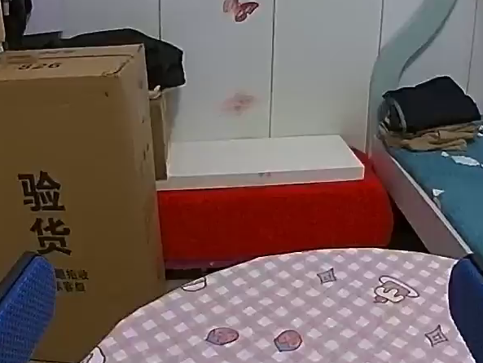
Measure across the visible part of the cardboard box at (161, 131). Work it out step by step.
Physical size ≈ 27.8 cm
Edge pixels: (159, 88), (164, 178)
Size in the image = √((164 - 159)² + (178 - 88)²) = 90 px
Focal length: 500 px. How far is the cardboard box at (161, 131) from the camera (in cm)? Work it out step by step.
Distance from the camera = focal length × physical size / size in the image = 500 × 27.8 / 90 = 154.4 cm
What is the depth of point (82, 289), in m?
1.18
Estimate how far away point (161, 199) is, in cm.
148.9
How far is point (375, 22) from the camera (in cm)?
178.2
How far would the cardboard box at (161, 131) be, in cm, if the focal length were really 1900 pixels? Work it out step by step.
Distance from the camera = focal length × physical size / size in the image = 1900 × 27.8 / 90 = 586.9 cm
